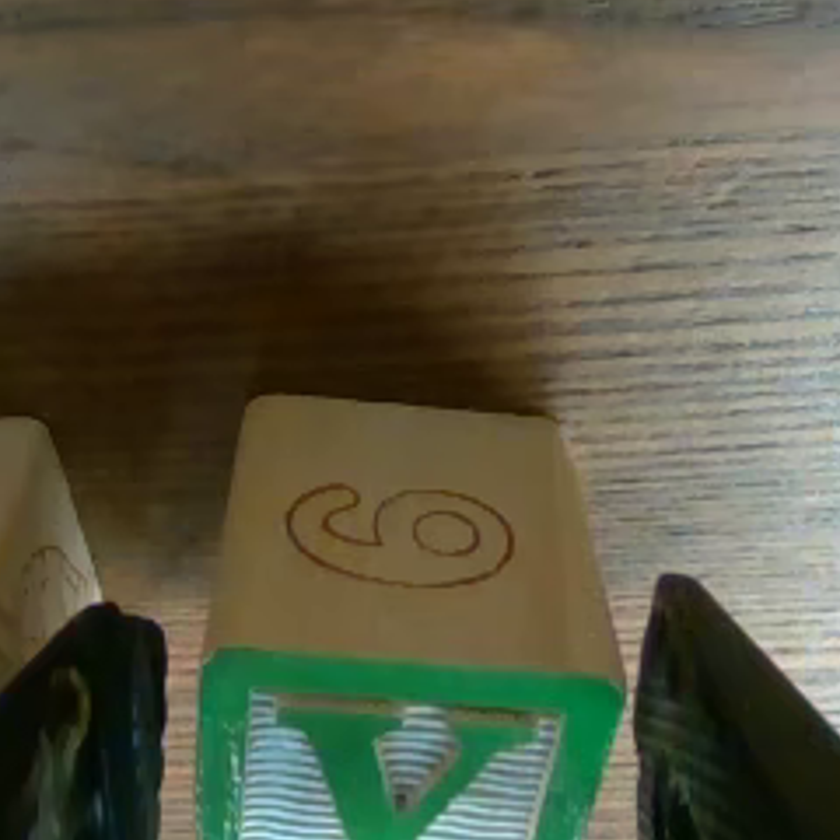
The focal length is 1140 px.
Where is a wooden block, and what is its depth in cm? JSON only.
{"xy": [407, 656], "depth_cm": 8.0}
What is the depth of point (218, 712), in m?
0.081
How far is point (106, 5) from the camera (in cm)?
8.8
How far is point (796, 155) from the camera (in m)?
0.093
